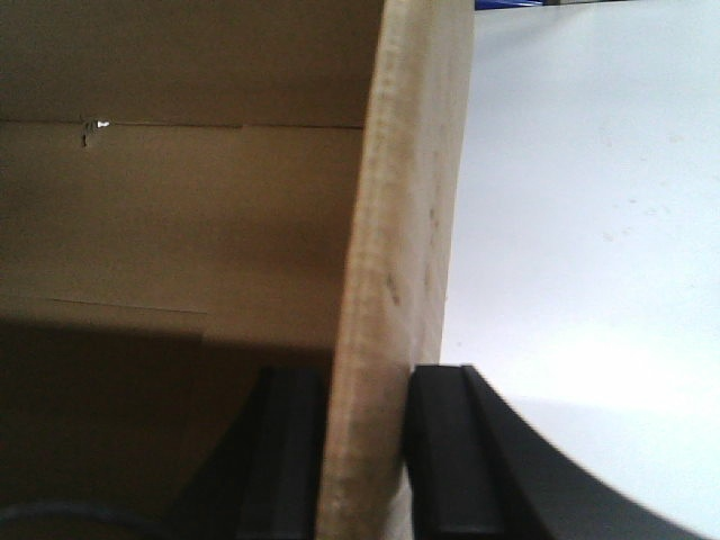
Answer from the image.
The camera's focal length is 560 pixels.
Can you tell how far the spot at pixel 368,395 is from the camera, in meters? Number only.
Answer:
0.084
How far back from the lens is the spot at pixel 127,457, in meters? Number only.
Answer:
0.324
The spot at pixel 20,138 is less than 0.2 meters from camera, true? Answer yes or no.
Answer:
no
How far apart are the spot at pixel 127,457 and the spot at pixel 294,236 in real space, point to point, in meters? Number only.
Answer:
0.163
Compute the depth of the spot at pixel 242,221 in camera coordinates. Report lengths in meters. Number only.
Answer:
0.369
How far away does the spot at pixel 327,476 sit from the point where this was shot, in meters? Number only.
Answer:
0.079
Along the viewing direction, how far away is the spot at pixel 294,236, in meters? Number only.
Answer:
0.364
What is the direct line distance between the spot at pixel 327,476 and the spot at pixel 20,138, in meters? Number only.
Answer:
0.451
